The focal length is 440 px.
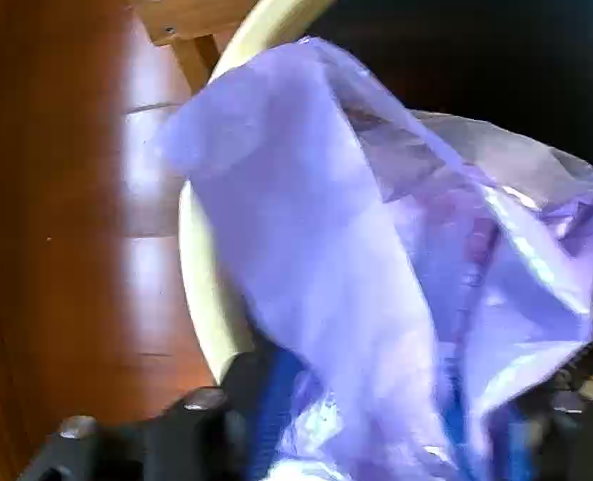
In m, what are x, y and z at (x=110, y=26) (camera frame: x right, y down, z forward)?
(-0.247, -0.260, 0.474)

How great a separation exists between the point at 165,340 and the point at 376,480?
418mm

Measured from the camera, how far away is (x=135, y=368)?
46.3 centimetres

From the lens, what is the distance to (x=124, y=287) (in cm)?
46.3

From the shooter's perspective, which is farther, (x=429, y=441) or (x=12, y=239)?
(x=12, y=239)

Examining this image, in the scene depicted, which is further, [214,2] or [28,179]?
[28,179]

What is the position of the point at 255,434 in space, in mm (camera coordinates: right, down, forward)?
(-9, 39, 82)

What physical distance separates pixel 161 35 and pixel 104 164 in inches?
10.00

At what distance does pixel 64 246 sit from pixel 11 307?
5.37 inches

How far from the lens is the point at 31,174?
49.4 centimetres

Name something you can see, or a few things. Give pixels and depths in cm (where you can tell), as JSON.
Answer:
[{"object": "floor", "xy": [48, 224], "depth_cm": 48.6}, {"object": "purple plastic bag", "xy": [383, 267]}]

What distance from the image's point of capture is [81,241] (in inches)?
18.72

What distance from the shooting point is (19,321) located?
0.50 m

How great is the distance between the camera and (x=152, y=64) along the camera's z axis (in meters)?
0.46

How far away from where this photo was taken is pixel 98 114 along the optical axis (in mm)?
473

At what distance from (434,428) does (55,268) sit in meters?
0.52

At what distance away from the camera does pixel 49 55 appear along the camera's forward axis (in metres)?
0.49

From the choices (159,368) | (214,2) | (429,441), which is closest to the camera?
(429,441)
